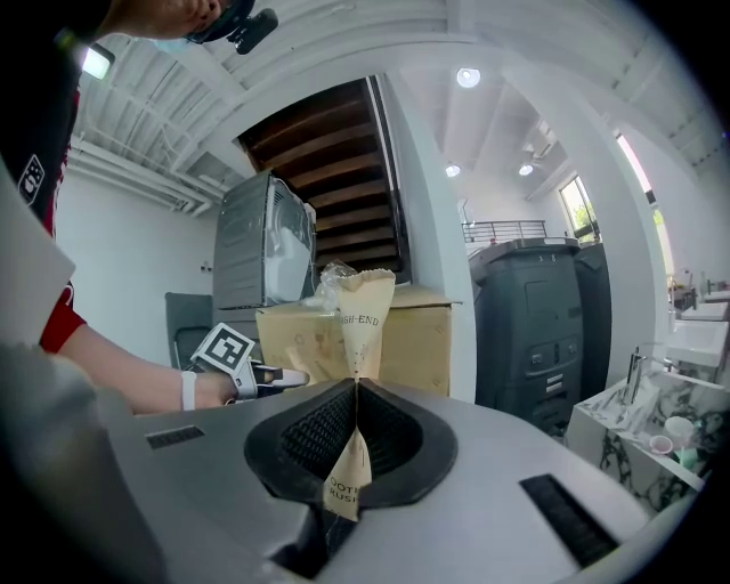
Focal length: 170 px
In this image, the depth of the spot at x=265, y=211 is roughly 82 cm.
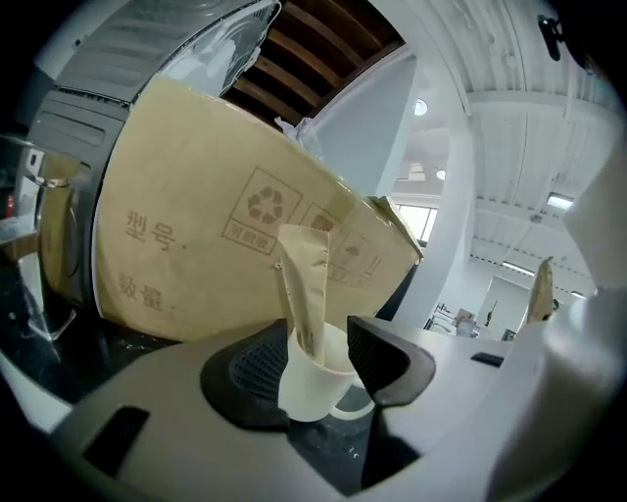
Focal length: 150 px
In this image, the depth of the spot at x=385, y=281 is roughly 27 cm.
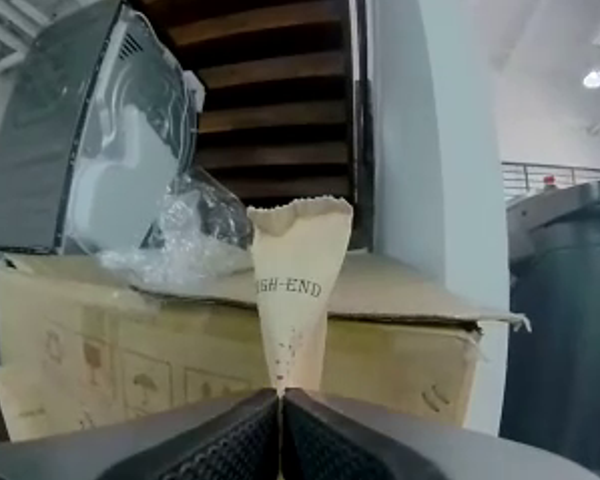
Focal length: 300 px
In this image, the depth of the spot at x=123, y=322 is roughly 21 cm.
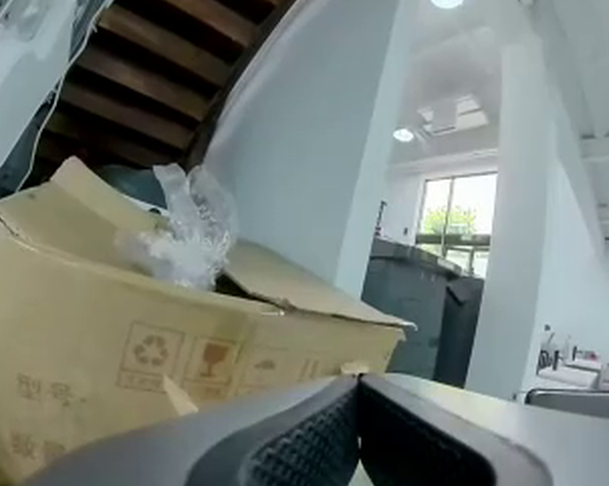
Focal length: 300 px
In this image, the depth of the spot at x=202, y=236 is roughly 42 cm.
